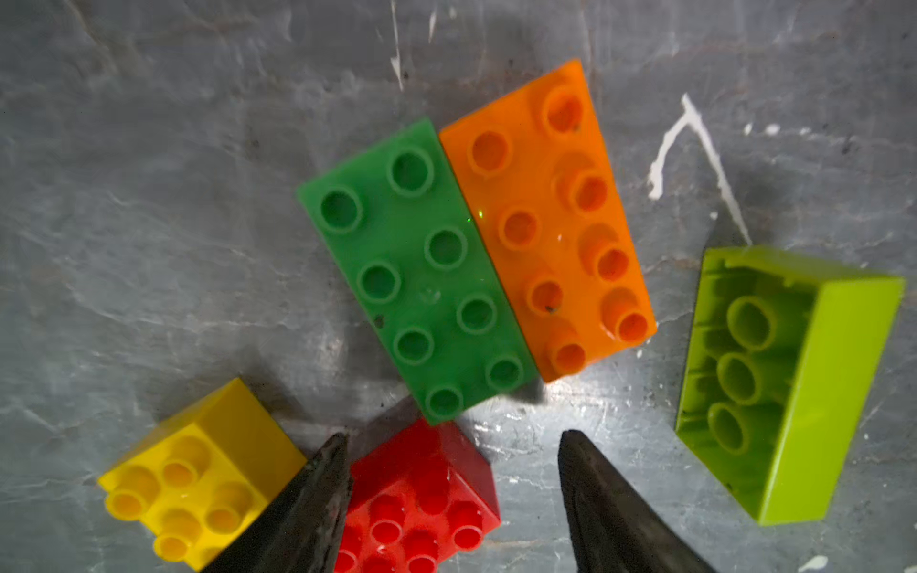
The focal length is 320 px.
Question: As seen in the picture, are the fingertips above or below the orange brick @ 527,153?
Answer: In the picture, the fingertips are below the orange brick @ 527,153.

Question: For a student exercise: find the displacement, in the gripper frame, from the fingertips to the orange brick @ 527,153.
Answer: Head 14 mm to the right, 79 mm up and 7 mm forward.

